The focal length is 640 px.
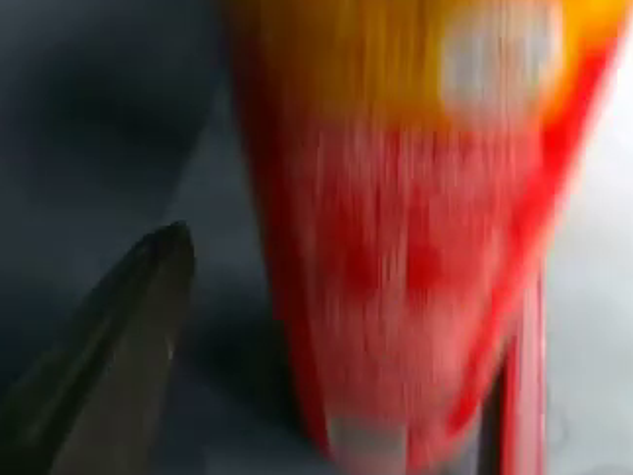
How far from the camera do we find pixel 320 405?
17.8cm

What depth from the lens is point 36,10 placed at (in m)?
0.379

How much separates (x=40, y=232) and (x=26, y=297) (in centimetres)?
3.1

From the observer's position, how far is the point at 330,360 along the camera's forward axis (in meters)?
0.155

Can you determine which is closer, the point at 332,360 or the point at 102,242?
the point at 332,360

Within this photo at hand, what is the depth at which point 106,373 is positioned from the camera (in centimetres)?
9.0

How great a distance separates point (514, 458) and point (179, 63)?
0.248 meters

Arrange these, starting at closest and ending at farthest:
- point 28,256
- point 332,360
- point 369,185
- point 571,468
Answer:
1. point 369,185
2. point 332,360
3. point 28,256
4. point 571,468

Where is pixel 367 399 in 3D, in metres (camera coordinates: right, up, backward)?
(0.013, -0.042, -0.164)

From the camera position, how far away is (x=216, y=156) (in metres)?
0.301

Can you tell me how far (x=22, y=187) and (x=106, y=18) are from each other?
121 mm

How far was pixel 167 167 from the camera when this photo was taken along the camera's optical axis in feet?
0.979

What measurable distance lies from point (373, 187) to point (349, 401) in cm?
8.0

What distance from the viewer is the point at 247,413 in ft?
0.741

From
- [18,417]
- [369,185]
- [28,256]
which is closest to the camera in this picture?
[18,417]

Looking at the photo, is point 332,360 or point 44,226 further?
point 44,226

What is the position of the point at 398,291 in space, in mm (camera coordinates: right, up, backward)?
(17, -11, -127)

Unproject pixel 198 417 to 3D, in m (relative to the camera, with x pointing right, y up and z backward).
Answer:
(-0.040, -0.063, -0.227)

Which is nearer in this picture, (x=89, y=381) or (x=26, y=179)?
(x=89, y=381)

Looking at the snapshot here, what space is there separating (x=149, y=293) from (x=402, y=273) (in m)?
0.046

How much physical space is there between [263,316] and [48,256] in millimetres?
94

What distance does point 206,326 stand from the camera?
0.248 meters

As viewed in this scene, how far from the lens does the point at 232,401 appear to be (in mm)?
229
